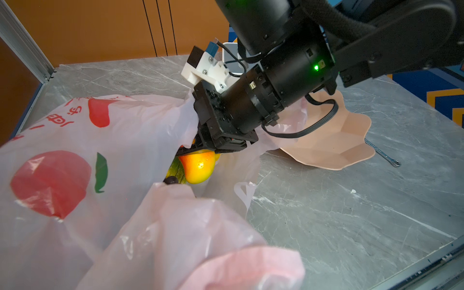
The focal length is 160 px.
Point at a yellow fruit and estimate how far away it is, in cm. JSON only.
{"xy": [199, 163], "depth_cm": 21.0}
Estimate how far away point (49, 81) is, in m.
0.451
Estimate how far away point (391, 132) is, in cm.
44.5
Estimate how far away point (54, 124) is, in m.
0.142
